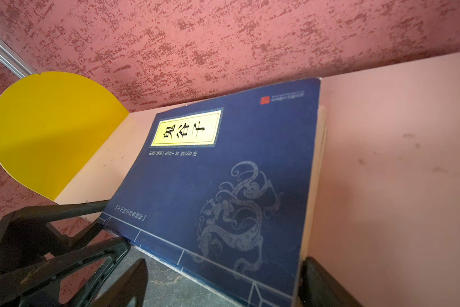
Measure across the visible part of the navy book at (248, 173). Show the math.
True size ≈ 14.2 cm
Edge pixels: (192, 278), (299, 80)
Size in pixels = √((299 - 192)² + (278 - 80)²) = 225 px
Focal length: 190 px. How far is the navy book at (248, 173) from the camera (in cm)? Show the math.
Distance from the camera = focal length × true size / size in pixels = 190 × 14.2 / 225 = 12.0 cm
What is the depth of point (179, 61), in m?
0.350
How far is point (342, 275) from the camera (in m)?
0.095
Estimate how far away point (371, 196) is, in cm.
10.9
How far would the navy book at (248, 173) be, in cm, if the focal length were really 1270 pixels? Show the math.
Distance from the camera = focal length × true size / size in pixels = 1270 × 14.2 / 225 = 80.2 cm
